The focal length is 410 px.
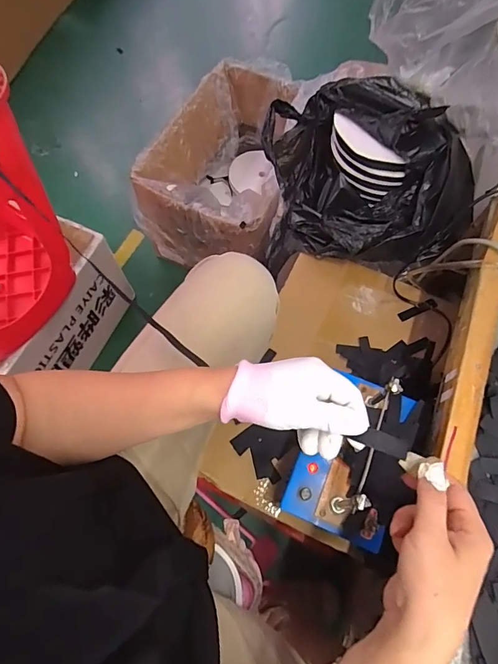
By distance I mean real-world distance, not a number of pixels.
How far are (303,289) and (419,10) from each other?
40.3cm

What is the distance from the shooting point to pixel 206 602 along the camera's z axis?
1.302ft

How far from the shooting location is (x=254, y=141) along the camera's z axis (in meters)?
1.297

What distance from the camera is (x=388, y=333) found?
657 mm

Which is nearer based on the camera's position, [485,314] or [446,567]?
[446,567]

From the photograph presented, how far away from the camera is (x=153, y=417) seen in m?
0.363

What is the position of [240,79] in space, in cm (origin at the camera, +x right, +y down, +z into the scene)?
(-2.3, -70.4, 112.9)

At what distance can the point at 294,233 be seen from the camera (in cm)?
74.1

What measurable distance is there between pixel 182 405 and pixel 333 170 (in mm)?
573

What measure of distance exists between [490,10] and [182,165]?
766 millimetres

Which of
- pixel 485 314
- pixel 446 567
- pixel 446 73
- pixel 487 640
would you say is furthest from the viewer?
pixel 446 73

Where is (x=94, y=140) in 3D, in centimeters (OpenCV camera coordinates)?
(-53.8, -67.2, 144.2)

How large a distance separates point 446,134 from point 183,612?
2.501 ft

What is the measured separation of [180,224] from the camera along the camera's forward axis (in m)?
0.996

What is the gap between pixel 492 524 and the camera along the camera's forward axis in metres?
0.384

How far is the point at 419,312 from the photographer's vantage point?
26.46 inches

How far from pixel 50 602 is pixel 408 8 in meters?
0.694

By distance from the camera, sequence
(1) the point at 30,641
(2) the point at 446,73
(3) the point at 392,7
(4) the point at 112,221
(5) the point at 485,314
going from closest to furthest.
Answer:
(1) the point at 30,641 → (5) the point at 485,314 → (3) the point at 392,7 → (2) the point at 446,73 → (4) the point at 112,221

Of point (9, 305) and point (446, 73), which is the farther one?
point (9, 305)

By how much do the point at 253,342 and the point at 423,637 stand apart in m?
0.335

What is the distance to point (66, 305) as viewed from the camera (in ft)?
3.030

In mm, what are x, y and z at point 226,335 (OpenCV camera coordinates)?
(-26, 4, 498)

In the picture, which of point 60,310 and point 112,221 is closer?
point 60,310
